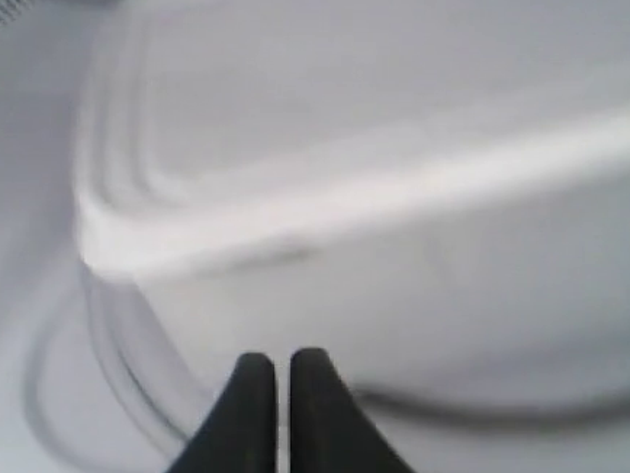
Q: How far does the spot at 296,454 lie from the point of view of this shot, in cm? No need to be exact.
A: 9
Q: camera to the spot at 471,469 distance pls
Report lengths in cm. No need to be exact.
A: 15
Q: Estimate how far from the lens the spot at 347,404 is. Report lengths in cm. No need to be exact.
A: 10
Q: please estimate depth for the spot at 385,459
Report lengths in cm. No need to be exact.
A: 8
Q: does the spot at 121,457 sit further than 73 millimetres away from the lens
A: Yes
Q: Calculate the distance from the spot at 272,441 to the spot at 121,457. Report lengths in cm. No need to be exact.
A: 10
